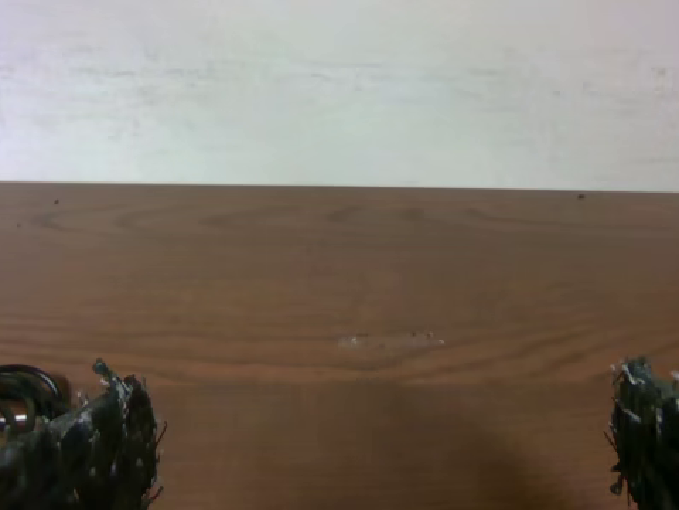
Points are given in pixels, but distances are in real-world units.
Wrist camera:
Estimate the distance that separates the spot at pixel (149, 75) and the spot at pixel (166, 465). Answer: 0.446 m
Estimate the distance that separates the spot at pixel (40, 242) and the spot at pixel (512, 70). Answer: 0.559 m
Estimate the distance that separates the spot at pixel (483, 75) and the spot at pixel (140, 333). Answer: 0.461 m
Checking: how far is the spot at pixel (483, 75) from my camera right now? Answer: 0.538 m
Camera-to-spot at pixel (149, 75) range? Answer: 0.548 m
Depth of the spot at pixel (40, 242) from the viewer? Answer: 0.495 m
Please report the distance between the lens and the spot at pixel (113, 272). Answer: 0.445 m
